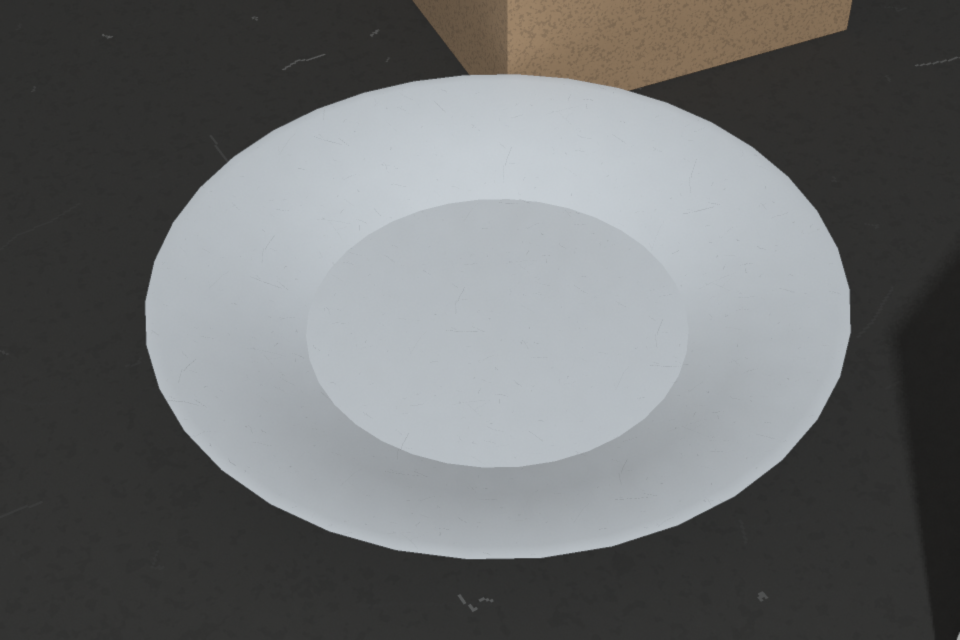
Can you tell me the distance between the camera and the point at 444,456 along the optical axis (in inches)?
12.86

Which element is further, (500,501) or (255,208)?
(255,208)

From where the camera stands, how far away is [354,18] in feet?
1.520

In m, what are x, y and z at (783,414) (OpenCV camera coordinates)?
(0.066, 0.021, 0.316)

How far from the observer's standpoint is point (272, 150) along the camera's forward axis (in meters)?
0.385

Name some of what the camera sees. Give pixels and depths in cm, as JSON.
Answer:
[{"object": "plate", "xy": [497, 316], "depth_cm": 35.9}]

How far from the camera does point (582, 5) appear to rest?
40.3 cm

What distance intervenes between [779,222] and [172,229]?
0.152m

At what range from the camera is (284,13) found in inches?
18.35

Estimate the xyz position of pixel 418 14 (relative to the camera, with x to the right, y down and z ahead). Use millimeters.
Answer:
(-20, -98, 464)

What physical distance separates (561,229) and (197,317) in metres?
0.099

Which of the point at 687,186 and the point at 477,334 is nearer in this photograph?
the point at 477,334

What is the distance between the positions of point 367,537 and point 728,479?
0.249 ft

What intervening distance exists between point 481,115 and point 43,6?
6.51 inches

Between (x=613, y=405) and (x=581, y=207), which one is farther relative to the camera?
(x=581, y=207)

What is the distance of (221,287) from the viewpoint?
354 mm

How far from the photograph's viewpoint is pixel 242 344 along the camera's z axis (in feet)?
1.125

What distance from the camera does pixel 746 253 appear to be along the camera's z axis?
14.25 inches
